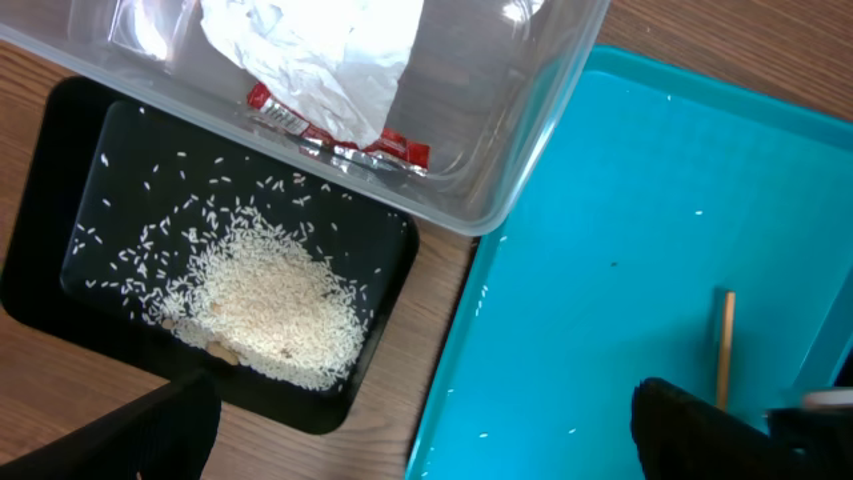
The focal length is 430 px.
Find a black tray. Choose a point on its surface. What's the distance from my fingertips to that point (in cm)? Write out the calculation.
Where the fingertips would meet: pixel (423, 395), depth ≈ 9.5 cm
Black tray: pixel (87, 320), depth ≈ 34.6 cm
Ahead = object depth - fingertip depth = 34.6 - 9.5 = 25.1 cm
Right of the fingertips ≈ -27.4 cm
Down from the fingertips ≈ 3.0 cm
Straight-line distance = √(ahead² + right² + down²) = √(25.1² + (-27.4)² + 3.0²) = 37.3 cm
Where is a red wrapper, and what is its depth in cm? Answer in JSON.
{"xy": [392, 148], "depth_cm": 28.8}
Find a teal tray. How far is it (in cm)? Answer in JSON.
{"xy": [685, 206], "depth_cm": 33.2}
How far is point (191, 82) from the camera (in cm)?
32.2
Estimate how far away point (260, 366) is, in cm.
35.7
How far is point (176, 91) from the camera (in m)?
0.29
